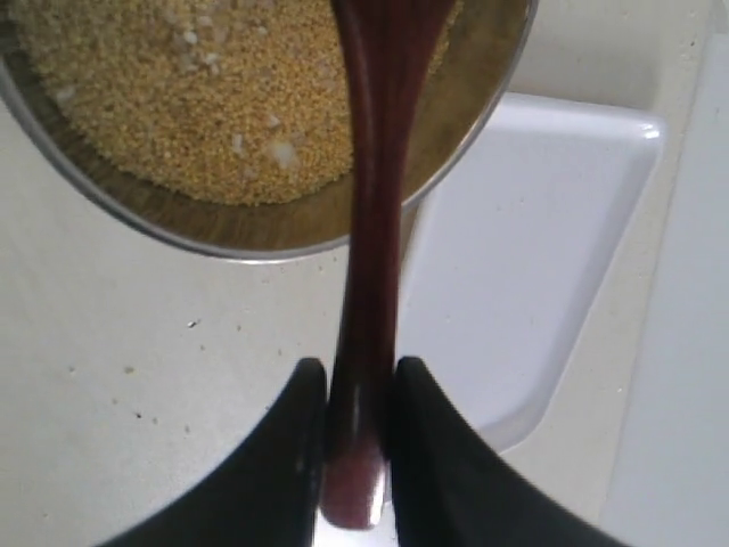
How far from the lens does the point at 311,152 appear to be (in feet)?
0.54

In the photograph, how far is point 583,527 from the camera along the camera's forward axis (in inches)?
2.51

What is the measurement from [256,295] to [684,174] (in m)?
0.33

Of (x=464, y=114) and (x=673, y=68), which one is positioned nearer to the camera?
(x=464, y=114)

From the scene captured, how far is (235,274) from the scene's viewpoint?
0.741 feet

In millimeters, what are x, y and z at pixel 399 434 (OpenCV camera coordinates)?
(7, 33, 100)

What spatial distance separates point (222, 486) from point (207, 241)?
0.08 meters

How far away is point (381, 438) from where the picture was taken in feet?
0.35

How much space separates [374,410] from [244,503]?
4.1 centimetres

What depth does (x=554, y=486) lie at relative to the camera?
0.56 m

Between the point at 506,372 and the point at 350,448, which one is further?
the point at 506,372

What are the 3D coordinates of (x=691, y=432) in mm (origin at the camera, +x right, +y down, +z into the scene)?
(310, 172, 533)

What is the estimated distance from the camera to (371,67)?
0.09m

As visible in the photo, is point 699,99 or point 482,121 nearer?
point 482,121

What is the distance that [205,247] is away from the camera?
5.39 inches

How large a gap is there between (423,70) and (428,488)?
6.7 centimetres

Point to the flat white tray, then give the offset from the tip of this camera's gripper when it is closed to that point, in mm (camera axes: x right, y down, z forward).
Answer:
[535, 252], offset (108, -30, 229)

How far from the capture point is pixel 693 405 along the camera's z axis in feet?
1.69
